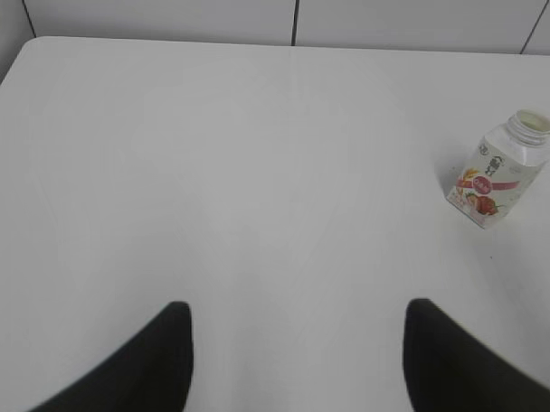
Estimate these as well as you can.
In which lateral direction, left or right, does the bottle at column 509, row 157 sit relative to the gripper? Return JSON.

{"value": "right"}

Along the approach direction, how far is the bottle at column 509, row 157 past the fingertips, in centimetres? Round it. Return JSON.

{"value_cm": 28}

